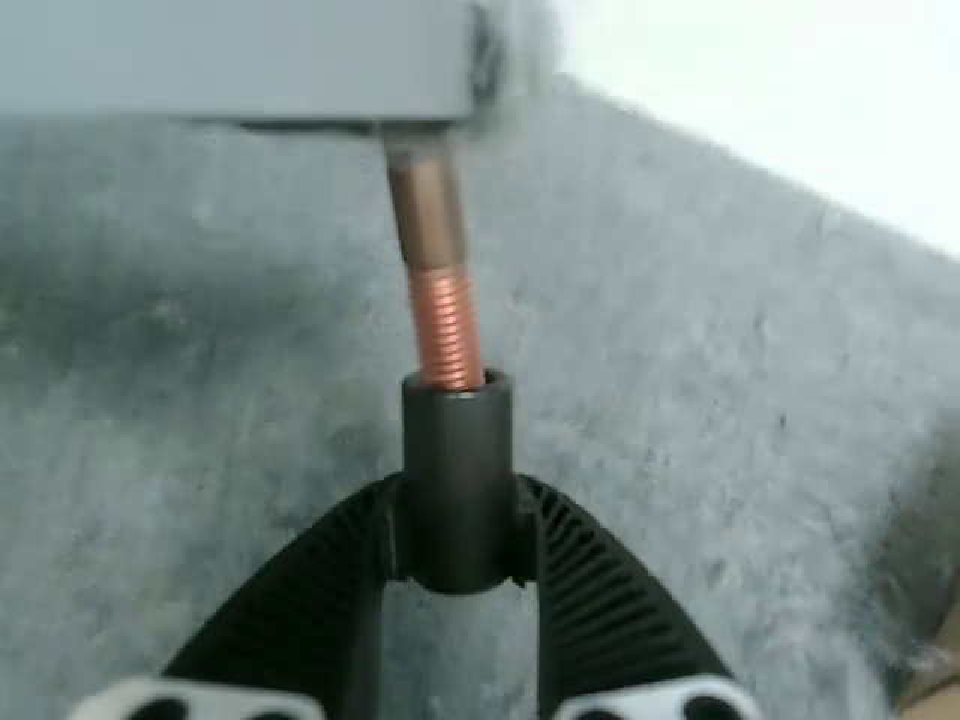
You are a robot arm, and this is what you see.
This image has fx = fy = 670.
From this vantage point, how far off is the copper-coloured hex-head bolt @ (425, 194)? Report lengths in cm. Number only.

10.3

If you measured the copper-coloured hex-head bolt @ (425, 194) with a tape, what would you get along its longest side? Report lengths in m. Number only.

0.038

